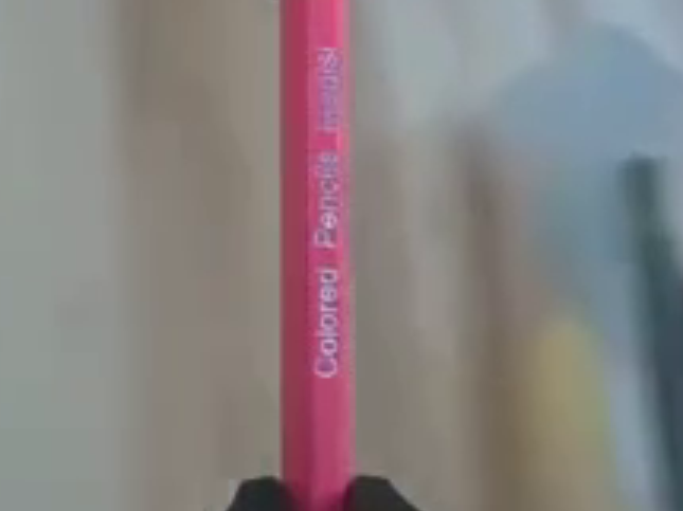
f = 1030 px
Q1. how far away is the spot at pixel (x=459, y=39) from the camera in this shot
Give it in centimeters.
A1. 29.0 centimeters

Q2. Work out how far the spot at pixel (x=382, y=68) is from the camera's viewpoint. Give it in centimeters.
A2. 25.4 centimeters

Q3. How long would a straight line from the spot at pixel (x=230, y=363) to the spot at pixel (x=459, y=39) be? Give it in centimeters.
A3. 14.3 centimeters

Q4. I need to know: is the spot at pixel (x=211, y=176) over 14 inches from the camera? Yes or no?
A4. No

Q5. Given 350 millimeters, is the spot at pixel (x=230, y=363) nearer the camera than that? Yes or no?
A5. Yes

